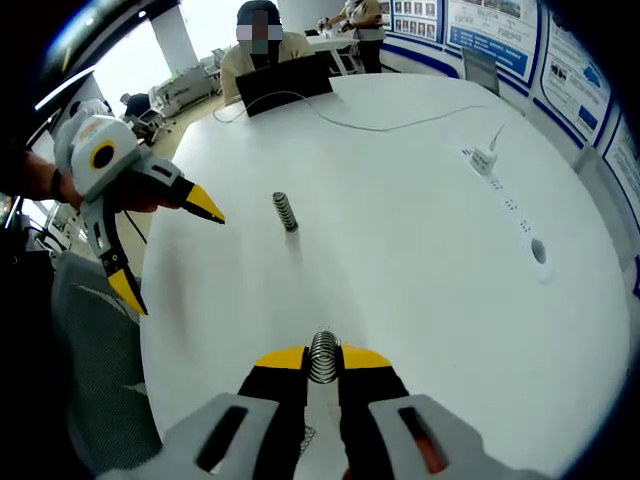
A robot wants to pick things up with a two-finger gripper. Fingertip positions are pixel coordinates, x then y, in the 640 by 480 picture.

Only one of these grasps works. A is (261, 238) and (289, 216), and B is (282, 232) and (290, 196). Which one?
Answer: B

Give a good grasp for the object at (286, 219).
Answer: [[265, 216], [306, 210]]

